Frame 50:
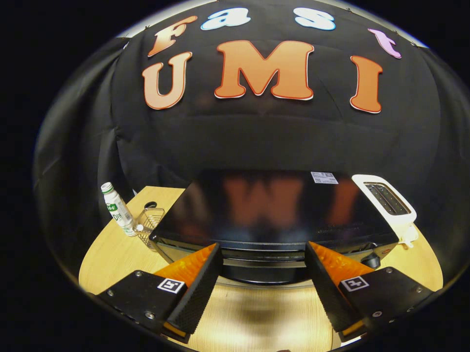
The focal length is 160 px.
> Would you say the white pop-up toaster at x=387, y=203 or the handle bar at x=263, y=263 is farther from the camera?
The white pop-up toaster.
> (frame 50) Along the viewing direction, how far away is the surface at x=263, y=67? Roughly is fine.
42 cm.
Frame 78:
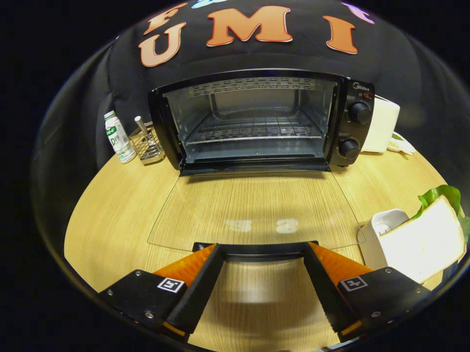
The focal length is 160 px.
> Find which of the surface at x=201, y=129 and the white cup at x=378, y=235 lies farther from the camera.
The surface at x=201, y=129.
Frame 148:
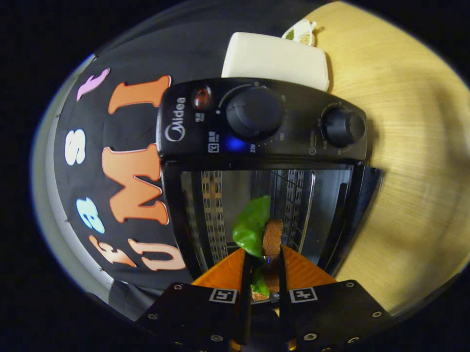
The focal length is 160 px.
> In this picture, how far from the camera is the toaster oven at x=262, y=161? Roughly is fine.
11 cm.
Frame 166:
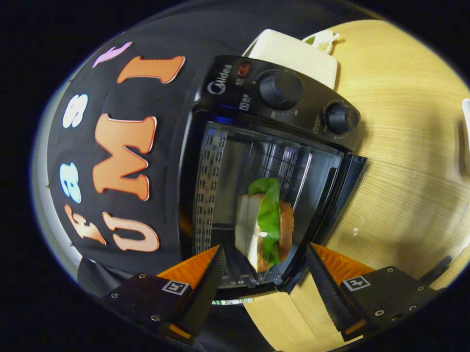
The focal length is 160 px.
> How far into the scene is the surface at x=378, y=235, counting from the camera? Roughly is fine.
11 cm.
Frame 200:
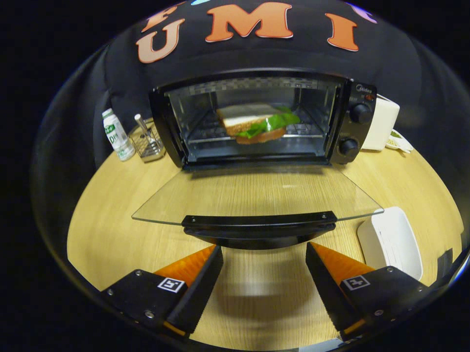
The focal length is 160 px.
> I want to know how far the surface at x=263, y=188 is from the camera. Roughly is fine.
26 cm.
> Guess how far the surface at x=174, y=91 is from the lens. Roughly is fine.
19 cm.
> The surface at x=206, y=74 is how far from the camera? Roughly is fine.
17 cm.
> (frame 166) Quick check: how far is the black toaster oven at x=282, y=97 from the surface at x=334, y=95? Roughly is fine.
7 cm.
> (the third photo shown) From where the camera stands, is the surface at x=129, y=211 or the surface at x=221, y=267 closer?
The surface at x=221, y=267.
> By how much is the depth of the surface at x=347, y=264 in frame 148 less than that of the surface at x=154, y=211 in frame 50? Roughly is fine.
24 cm.
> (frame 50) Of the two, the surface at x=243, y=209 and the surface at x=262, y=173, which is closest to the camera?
The surface at x=243, y=209.
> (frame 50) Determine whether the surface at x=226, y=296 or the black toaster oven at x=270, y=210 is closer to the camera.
The black toaster oven at x=270, y=210.
